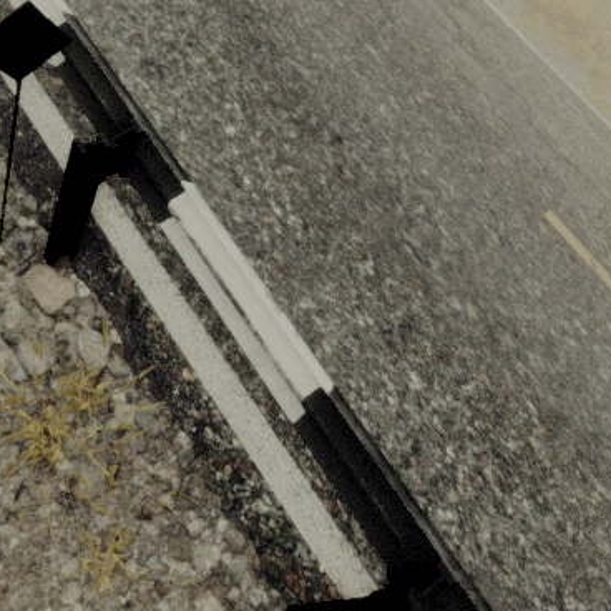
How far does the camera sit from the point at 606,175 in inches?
241

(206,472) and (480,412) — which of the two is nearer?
(206,472)

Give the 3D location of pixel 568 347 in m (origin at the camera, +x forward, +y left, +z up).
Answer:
(4.06, -1.95, -0.29)

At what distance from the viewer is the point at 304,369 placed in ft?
6.91

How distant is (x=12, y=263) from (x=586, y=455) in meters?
3.60

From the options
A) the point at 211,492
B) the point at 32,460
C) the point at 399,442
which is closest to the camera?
the point at 32,460

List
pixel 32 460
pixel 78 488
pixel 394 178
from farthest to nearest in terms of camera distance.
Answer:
pixel 394 178
pixel 78 488
pixel 32 460

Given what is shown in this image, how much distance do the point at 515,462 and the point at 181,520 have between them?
6.46 ft

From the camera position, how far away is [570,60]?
856 cm

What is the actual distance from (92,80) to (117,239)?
0.85 m

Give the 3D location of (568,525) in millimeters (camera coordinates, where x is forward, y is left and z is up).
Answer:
(3299, -1510, -1230)

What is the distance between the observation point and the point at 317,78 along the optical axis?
4196mm

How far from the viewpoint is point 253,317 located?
2.13m

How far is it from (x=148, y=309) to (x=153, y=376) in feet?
1.08

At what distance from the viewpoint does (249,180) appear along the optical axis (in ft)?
11.1

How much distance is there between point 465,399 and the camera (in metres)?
3.37

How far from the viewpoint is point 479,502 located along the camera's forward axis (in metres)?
3.09

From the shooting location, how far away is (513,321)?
3.91m

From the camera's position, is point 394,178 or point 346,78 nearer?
point 394,178

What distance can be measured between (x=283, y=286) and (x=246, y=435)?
34.4 inches

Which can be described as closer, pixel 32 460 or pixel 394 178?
pixel 32 460

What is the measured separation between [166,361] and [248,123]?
1.81 meters

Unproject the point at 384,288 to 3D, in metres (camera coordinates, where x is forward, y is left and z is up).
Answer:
(3.48, -0.51, 0.13)
